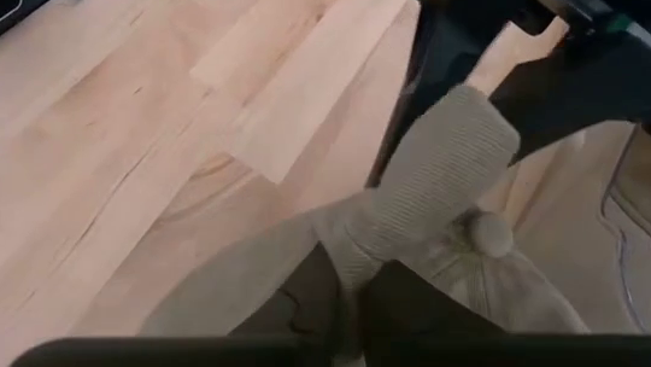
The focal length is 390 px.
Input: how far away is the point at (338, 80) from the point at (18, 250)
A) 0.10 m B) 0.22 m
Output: B
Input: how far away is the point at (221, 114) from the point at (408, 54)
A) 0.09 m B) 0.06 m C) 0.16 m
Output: C
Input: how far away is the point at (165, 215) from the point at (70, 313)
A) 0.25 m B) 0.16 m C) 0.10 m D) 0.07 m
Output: D
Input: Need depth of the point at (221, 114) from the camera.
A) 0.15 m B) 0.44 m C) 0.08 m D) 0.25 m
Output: D
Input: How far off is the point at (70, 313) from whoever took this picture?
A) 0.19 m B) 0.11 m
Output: A
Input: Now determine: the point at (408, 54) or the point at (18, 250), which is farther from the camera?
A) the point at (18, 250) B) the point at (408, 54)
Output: B
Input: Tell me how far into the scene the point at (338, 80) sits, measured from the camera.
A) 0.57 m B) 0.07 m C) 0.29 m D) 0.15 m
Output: C
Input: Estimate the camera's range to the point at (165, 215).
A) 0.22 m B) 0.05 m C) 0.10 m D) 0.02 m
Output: A
